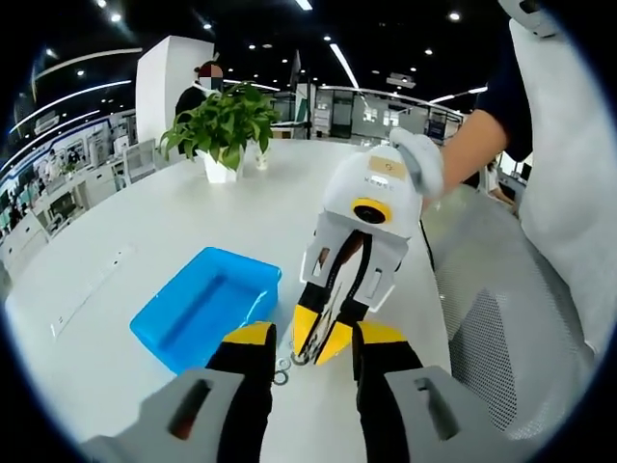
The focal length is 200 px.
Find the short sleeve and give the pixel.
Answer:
(503,68)

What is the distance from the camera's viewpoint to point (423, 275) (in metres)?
0.31

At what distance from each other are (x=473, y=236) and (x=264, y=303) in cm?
35.3

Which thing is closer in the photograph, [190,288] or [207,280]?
[190,288]

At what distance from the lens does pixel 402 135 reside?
0.13 meters

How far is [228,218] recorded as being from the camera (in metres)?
0.44

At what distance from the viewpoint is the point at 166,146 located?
1.473 feet

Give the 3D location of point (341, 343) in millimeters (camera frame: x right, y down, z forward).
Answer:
(24, 91, 148)

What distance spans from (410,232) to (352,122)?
19.782 feet

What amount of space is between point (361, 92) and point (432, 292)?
19.922ft

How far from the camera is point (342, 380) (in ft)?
0.56

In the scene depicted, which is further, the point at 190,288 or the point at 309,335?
the point at 190,288

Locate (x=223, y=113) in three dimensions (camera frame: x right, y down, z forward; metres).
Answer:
(-0.253, -0.336, 0.466)

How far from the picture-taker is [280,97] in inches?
189.91

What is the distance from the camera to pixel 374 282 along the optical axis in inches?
6.32

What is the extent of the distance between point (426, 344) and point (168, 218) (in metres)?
0.59

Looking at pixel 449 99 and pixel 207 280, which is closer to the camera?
pixel 207 280

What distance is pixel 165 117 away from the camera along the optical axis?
6.580 ft
